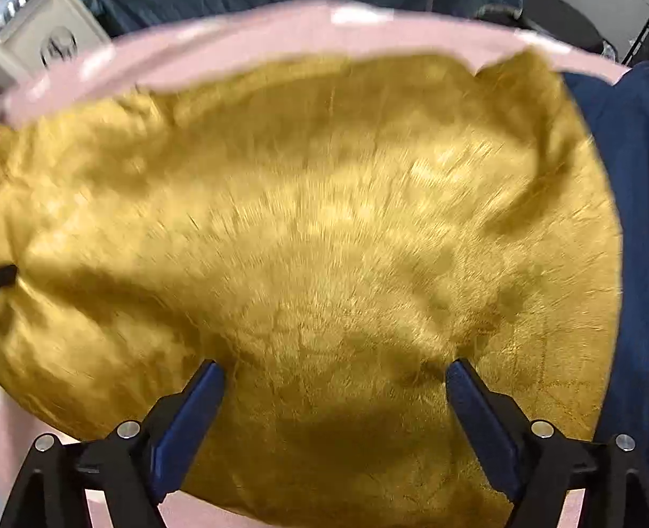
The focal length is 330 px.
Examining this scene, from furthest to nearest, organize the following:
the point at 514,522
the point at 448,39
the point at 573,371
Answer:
the point at 448,39 → the point at 573,371 → the point at 514,522

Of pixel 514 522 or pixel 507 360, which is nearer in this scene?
pixel 514 522

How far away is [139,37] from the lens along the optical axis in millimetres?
369

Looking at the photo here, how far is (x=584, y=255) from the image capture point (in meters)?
0.127

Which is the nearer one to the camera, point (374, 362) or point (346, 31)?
point (374, 362)

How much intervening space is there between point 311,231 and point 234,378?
76 millimetres

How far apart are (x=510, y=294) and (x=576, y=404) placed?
0.067 meters

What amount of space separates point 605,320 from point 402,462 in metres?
0.123

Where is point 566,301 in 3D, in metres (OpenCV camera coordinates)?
(0.117, 0.017, 0.125)

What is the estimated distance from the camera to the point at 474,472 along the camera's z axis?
0.383 ft

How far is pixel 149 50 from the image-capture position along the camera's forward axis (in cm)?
34.4

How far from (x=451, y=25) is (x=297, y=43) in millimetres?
172

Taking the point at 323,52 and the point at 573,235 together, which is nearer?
the point at 573,235

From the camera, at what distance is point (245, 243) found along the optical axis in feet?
0.493

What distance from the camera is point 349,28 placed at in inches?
11.48

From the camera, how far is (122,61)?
35.2 cm

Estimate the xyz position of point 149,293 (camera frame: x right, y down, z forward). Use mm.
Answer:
(-90, 15, 150)

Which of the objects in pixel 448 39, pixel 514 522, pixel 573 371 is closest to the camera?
pixel 514 522

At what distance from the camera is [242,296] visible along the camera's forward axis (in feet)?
0.479

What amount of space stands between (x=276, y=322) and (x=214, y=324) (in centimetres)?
3.0

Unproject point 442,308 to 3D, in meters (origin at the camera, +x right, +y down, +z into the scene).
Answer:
(0.051, 0.019, 0.135)

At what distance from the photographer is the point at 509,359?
4.88 inches

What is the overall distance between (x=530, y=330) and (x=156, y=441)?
0.495 ft
